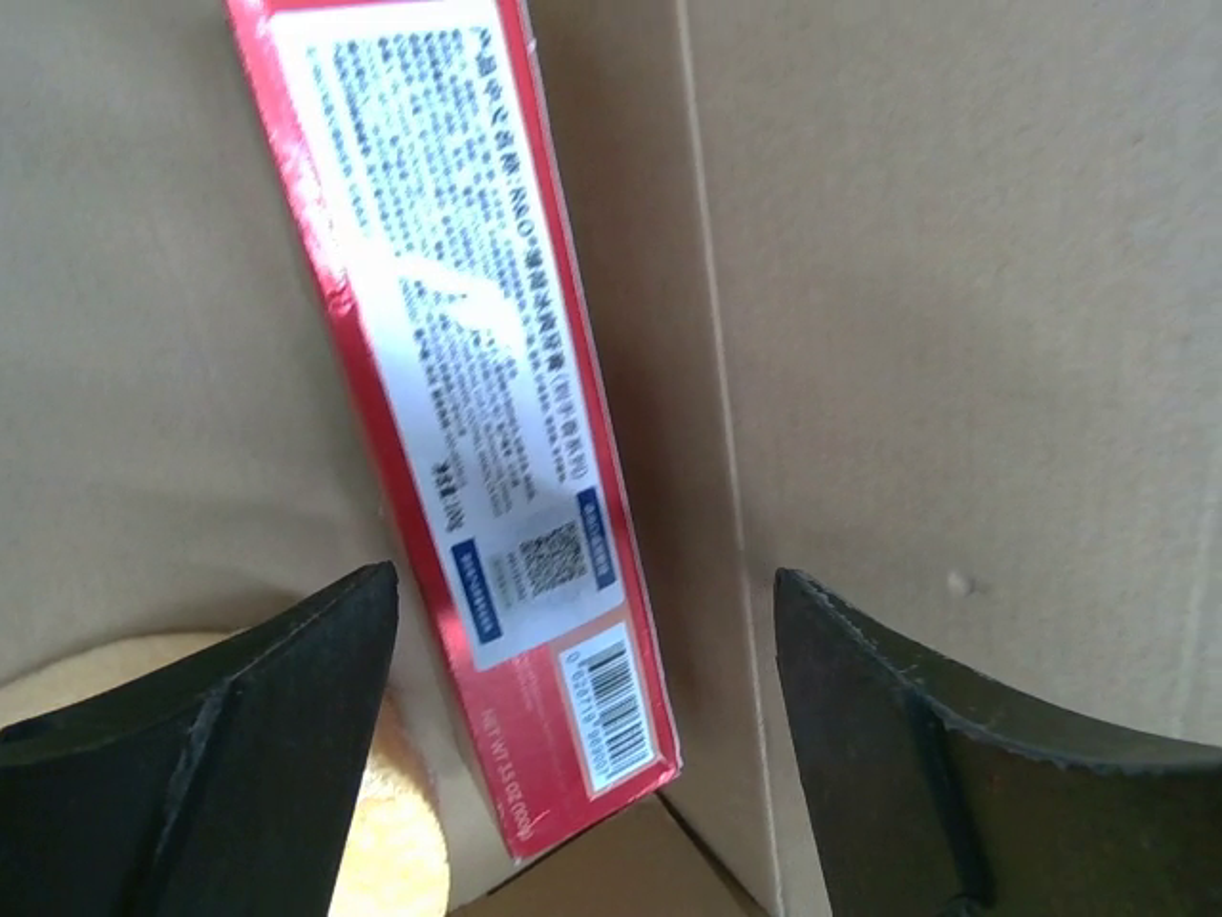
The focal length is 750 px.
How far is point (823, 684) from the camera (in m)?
0.113
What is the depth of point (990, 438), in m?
0.118
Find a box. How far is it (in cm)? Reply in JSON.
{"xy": [791, 211], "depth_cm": 13.0}
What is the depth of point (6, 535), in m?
0.144
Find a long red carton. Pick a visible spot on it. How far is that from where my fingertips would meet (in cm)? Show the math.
Where the fingertips would meet: at (582, 588), depth ≈ 14.8 cm
Long red carton: at (405, 119), depth ≈ 11.9 cm
Forward = object depth − fingertip depth = 11.9 − 14.8 = -2.9 cm
Right of the fingertips ≈ -2.7 cm
Down from the fingertips ≈ -8.0 cm
Distance = √(forward² + right² + down²) = √((-2.9)² + (-2.7)² + (-8.0)²) = 8.9 cm
